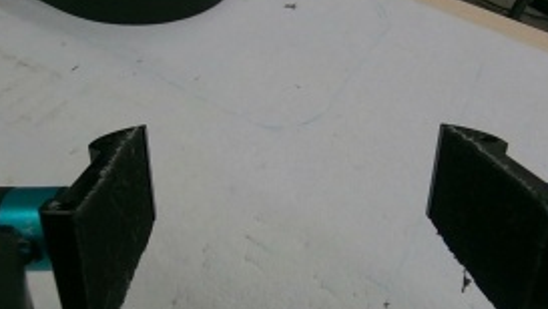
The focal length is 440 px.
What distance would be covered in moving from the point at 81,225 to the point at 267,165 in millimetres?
151

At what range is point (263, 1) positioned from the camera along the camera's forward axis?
0.332 metres

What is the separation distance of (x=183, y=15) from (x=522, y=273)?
0.270 m

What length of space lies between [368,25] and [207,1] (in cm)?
11.7

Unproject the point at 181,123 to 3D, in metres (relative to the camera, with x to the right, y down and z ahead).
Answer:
(-0.050, -0.016, 0.233)

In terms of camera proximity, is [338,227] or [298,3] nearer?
[338,227]

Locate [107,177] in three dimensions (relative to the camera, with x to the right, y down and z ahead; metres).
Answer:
(-0.033, 0.005, 0.085)

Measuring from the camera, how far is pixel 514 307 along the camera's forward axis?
0.277 ft

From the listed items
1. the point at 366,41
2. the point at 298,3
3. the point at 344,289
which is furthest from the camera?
the point at 298,3

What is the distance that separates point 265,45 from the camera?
0.963 ft

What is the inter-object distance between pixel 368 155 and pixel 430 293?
79 millimetres

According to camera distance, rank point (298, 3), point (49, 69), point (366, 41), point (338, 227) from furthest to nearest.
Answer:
point (298, 3), point (366, 41), point (49, 69), point (338, 227)

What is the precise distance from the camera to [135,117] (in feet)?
0.761

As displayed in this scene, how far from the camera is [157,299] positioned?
0.543 feet

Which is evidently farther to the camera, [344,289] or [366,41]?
[366,41]

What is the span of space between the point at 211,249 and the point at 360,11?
0.766 feet

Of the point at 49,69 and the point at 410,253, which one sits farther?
the point at 49,69

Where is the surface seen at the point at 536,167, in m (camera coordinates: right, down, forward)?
(0.145, 0.007, 0.245)

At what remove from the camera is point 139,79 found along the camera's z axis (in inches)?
9.98

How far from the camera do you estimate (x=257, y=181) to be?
0.699 ft

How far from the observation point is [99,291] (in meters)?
0.079

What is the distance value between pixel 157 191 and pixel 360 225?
9.6 centimetres

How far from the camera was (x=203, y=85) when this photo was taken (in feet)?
0.843
